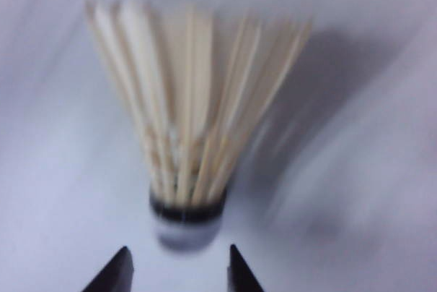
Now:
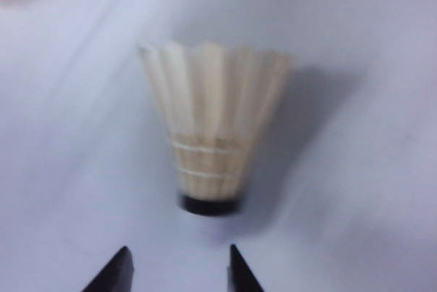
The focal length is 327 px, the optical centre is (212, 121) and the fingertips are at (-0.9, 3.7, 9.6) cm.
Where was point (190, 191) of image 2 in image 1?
[165, 197]
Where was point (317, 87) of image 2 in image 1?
[336, 59]
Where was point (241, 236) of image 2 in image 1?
[224, 239]
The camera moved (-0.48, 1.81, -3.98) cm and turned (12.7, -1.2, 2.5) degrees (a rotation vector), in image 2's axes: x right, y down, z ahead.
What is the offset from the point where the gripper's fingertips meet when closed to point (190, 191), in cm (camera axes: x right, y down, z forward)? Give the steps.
Match in image 1: (165, 197)
Lens distortion: small
Without the rotation = (165, 197) rotated by (-12.7, 1.2, -2.5) degrees = (174, 281)
Parallax in y = 281 - 191 = 90 px
Pixels from centre = 281 - 121 = 160 px
Depth = (focal length * move down - pixels from centre * move ahead) / parallax = (327 * 1.81 - 160 * (-3.98)) / 90 = (591.87 - (-636.8)) / 90 = 1228.67 / 90 = 13.7 cm
Right of the camera = (x - centre x) * depth / focal length = (190 - 212) * 13.7 / 327 = -0.9 cm
Down from the camera = (y - centre y) * depth / focal length = (191 - 121) * 13.7 / 327 = 2.9 cm
From the fingertips = (right, down, depth) - fingertips = (-0.9, 2.9, 13.7) - (-0.9, 3.7, 9.6) = (0.0, -0.8, 4.1) cm
Is that point where the fingertips would close? no
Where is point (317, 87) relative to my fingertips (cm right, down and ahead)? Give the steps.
Match in image 1: (336, 59)
Lens distortion: small
Without the rotation = (336, 59) rotated by (-12.7, 1.2, -2.5) degrees = (340, 127)
Parallax in y = 127 - 87 = 40 px
Pixels from centre = 127 - 121 = 6 px
Depth = (focal length * move down - pixels from centre * move ahead) / parallax = (327 * 1.81 - 6 * (-3.98)) / 40 = (591.87 - (-23.88)) / 40 = 615.75 / 40 = 15.4 cm
Right of the camera = (x - centre x) * depth / focal length = (317 - 212) * 15.4 / 327 = 4.9 cm
Down from the camera = (y - centre y) * depth / focal length = (87 - 121) * 15.4 / 327 = -1.6 cm
From the fingertips = (right, down, depth) - fingertips = (4.9, -1.6, 15.4) - (-0.9, 3.7, 9.6) = (5.8, -5.3, 5.8) cm
Is that point where the fingertips would close? no
